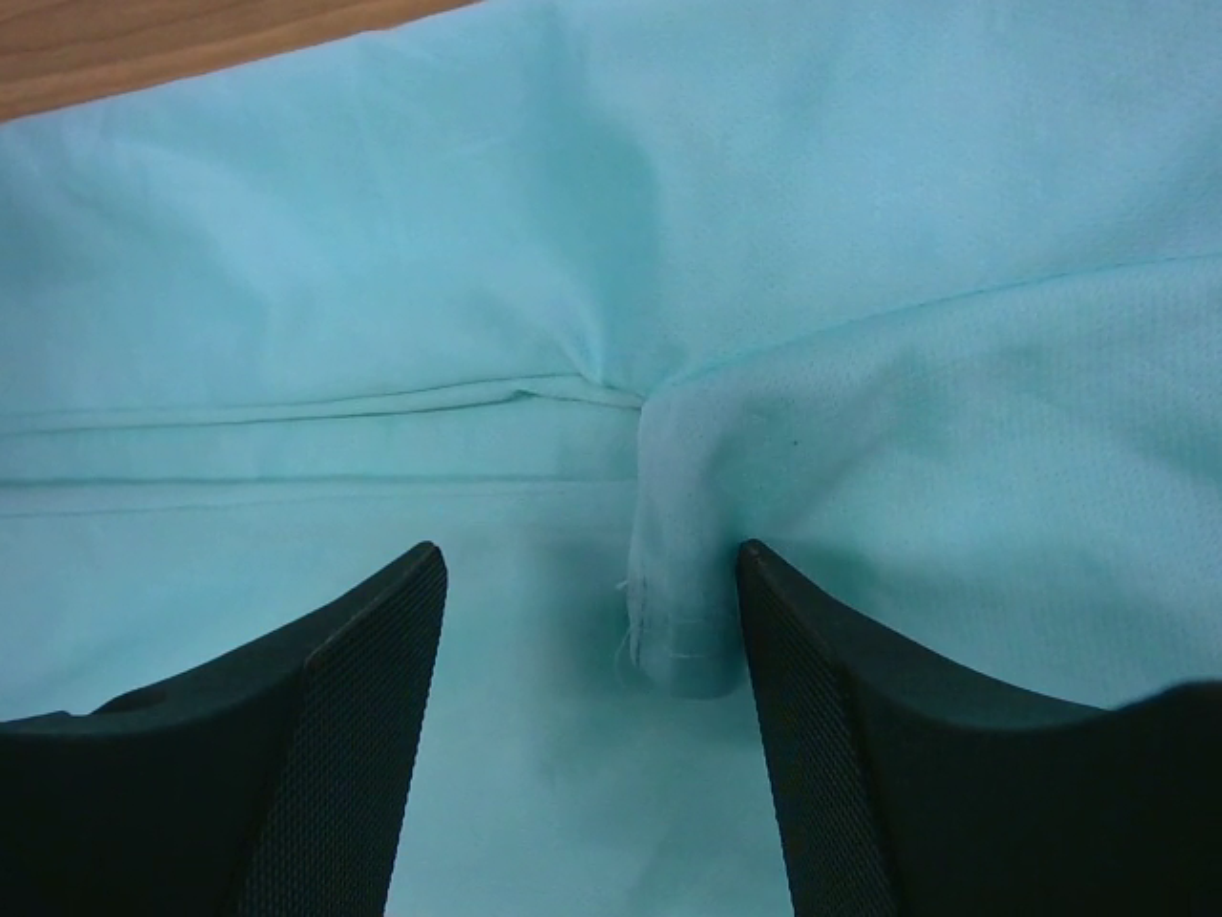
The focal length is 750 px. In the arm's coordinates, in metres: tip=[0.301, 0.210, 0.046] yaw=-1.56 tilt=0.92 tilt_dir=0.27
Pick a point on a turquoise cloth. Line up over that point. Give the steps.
Turquoise cloth: pixel (592, 295)
Spot straight below the gripper: (628, 547)
Offset right in the image ≈ -0.007 m
Offset up in the image ≈ 0.059 m
Image right, in the arm's axes = (cos(yaw), sin(yaw)) = (cos(-1.56), sin(-1.56)) = (0.011, -1.000)
Image up, in the arm's axes = (-sin(yaw), cos(yaw)) = (1.000, 0.011)
Move = offset right × image right + offset up × image up = -0.007 × (0.011, -1.000) + 0.059 × (1.000, 0.011) = (0.059, 0.008) m
Goal = tip + move = (0.301, 0.210) + (0.059, 0.008) = (0.360, 0.218) m
Distance to move = √(0.059² + 0.008²) = 0.060 m
Lined up before moving (within 0.02 m)? 0.060 ≥ 0.02, so no
